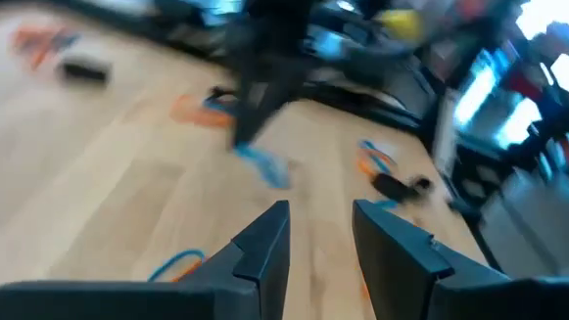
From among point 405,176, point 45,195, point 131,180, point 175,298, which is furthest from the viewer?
point 405,176

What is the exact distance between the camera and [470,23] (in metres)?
0.522

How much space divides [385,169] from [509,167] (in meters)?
0.342

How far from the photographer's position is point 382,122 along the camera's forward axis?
60.8 centimetres

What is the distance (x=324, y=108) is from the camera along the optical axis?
1.882ft

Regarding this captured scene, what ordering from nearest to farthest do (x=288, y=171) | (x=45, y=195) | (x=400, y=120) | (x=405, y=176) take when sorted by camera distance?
(x=45, y=195) → (x=288, y=171) → (x=405, y=176) → (x=400, y=120)

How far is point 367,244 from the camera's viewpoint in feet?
0.292

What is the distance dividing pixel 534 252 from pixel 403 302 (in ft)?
8.079

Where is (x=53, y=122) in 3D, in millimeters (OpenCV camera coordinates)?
(-233, -38, 321)

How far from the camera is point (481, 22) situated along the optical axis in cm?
51.7

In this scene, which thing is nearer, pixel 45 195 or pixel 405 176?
pixel 45 195

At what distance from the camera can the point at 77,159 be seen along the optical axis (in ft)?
0.971

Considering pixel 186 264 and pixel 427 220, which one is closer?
pixel 186 264

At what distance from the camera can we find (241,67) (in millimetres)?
231

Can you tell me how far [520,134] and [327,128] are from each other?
426 mm

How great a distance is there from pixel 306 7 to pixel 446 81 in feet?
1.467

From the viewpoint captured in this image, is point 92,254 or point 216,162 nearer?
point 92,254

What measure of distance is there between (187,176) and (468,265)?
0.974 ft

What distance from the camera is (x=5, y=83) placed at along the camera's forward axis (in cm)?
34.3

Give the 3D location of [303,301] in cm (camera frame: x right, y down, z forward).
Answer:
(1.5, 11.6, 25.7)

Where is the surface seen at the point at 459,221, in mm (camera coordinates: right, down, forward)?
(242, 85, 430)

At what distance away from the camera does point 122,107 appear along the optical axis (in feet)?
1.246

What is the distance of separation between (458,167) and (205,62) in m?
0.534
